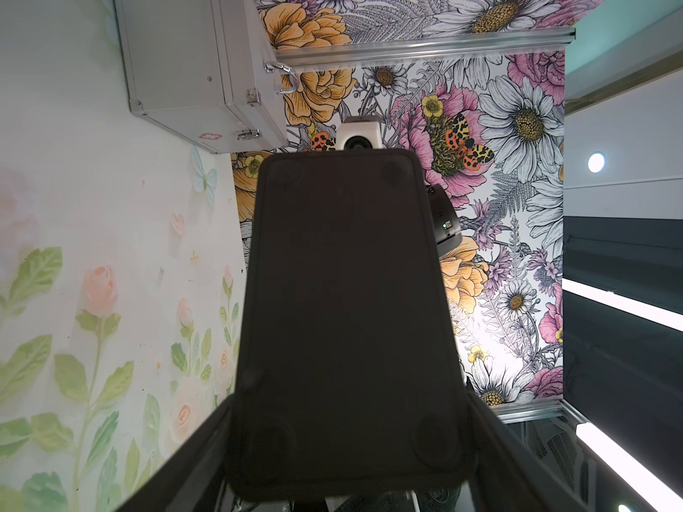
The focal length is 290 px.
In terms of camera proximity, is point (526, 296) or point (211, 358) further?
point (526, 296)

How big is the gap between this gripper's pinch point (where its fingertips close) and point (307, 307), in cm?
3.6

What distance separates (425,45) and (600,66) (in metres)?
1.400

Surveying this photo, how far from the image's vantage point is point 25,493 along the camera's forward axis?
22.9 cm

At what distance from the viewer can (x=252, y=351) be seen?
92 mm

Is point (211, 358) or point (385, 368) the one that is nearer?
point (385, 368)

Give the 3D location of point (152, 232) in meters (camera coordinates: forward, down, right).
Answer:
(0.400, -0.030, -0.253)

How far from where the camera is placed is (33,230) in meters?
0.247

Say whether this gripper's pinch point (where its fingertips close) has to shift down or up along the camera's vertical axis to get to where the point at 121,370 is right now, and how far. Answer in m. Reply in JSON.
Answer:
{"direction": "down", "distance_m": 0.068}

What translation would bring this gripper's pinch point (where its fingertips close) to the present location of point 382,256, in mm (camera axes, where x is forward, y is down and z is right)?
(7, -48, 10)

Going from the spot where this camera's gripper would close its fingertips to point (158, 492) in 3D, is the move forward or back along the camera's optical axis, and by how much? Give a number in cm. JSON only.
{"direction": "back", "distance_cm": 3.8}

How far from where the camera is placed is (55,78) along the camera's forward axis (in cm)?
27.6

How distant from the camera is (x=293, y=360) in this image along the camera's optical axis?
0.301ft

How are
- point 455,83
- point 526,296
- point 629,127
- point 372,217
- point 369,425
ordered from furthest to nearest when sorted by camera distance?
point 629,127, point 526,296, point 455,83, point 372,217, point 369,425

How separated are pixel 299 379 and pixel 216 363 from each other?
0.532 meters

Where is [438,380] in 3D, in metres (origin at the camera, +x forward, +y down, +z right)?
(0.089, 0.036, 0.031)

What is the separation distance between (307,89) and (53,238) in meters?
0.670

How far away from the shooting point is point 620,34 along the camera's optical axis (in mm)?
1056

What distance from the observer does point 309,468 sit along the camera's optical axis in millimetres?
82

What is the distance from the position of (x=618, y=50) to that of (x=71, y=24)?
1903 mm

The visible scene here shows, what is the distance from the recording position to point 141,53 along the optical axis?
14.42 inches

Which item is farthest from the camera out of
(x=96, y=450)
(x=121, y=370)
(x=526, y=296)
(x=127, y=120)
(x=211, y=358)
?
(x=526, y=296)

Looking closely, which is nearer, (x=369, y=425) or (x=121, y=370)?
(x=369, y=425)

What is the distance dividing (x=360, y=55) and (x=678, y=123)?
1810 mm

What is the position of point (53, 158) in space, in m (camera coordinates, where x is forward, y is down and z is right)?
(0.268, -0.082, -0.257)

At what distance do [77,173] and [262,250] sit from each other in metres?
0.304

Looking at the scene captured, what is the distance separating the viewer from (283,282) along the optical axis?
0.099 meters
